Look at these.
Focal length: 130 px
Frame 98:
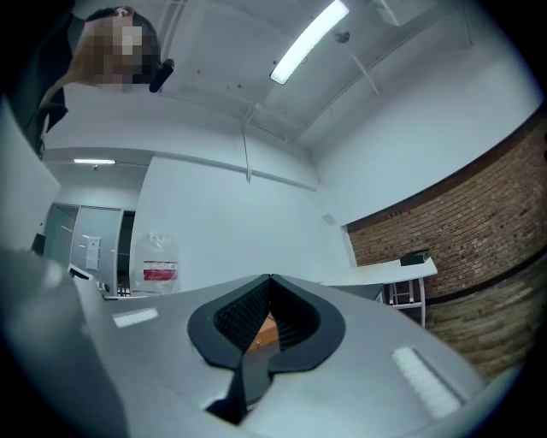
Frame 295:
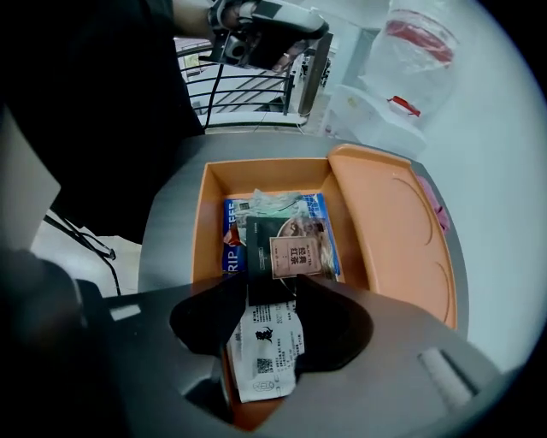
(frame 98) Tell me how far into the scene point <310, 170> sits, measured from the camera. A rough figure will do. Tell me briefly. Point <310, 170> has a depth from the camera of 2.0 meters.
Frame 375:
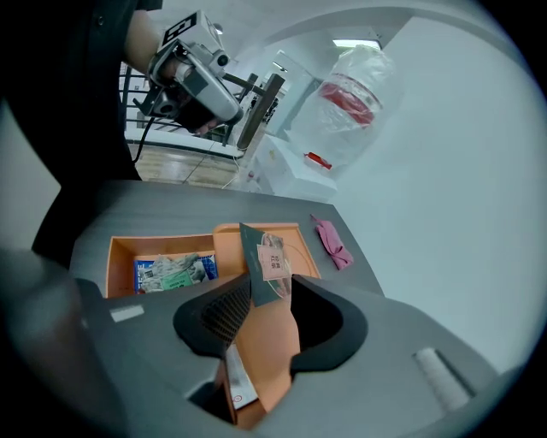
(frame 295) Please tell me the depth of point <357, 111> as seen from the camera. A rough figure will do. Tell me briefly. Point <357, 111> sits 0.3 meters from the camera.
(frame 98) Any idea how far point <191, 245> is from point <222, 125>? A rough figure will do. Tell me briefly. The straight-line distance between point <191, 245> and point <222, 125> is 1.5 meters.
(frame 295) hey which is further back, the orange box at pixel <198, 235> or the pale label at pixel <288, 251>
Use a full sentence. Of the orange box at pixel <198, 235> and the pale label at pixel <288, 251>, the one farther from the camera is the pale label.
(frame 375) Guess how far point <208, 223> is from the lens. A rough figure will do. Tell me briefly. From the lens, point <208, 223> is about 0.2 meters away.
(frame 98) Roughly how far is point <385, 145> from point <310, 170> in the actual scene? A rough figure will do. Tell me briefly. Point <385, 145> and point <310, 170> are 1.1 meters apart.
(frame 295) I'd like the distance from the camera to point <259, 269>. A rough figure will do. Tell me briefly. Point <259, 269> sits 0.1 meters from the camera.
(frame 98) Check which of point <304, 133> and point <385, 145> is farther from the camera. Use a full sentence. Ranking point <304, 133> and point <385, 145> by depth, the farther comes out as point <304, 133>.
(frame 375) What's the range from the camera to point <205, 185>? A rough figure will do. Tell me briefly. The camera is separated from point <205, 185> by 1.2 meters.
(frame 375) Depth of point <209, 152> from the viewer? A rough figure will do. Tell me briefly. Along the camera's viewing axis, point <209, 152> is 1.5 meters out.
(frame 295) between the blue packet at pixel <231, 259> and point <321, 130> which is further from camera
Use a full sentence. Between the blue packet at pixel <231, 259> and point <321, 130>, the one lying at greater depth is point <321, 130>.
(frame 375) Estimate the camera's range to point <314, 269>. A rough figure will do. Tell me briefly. The camera is separated from point <314, 269> by 0.2 meters.
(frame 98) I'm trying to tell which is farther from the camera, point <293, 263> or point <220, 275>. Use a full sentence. Of point <293, 263> and point <220, 275>, the one farther from the camera is point <293, 263>.
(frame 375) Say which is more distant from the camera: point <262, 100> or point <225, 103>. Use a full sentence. Comparing point <225, 103> and point <262, 100>, the more distant object is point <262, 100>.
